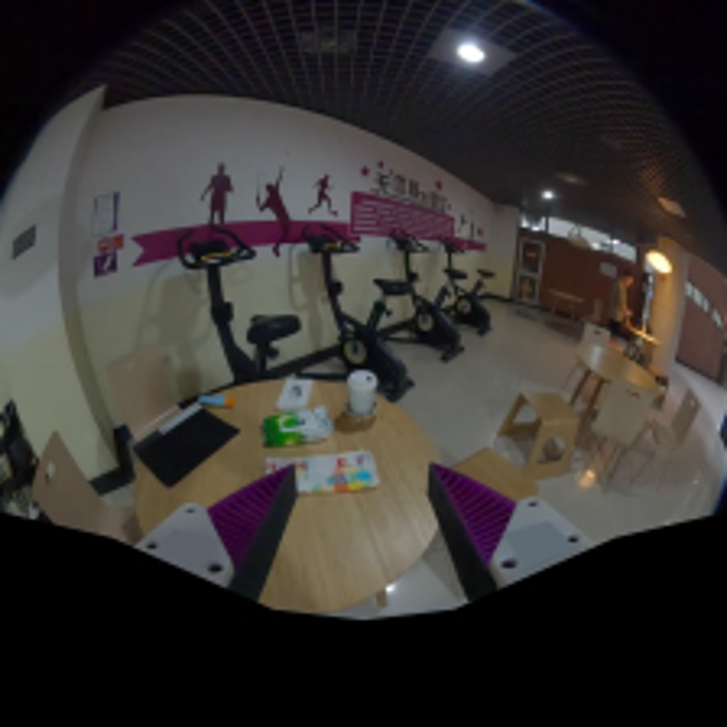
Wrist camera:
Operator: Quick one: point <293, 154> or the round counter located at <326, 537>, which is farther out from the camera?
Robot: point <293, 154>
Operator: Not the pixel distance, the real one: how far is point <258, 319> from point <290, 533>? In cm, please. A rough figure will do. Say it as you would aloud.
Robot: one hundred fifteen centimetres
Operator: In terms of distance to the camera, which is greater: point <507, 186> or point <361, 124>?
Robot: point <507, 186>
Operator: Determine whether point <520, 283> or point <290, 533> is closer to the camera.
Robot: point <290, 533>
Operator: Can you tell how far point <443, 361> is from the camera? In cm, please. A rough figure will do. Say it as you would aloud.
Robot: three hundred thirty-six centimetres
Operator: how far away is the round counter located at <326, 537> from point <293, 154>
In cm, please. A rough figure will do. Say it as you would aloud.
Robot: two hundred eighty centimetres
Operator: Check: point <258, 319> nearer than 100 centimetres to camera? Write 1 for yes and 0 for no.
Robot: 0
